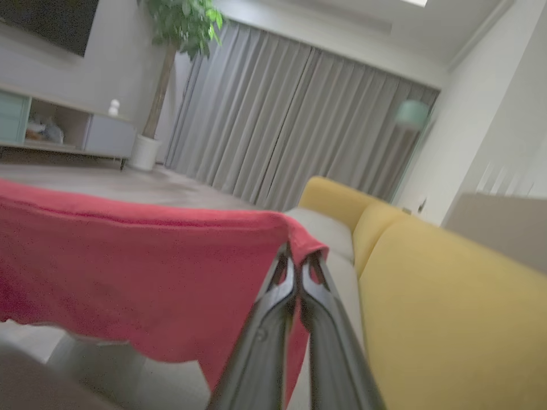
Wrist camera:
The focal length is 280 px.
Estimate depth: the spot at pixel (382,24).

116 inches

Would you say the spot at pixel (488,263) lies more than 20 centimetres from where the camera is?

Yes

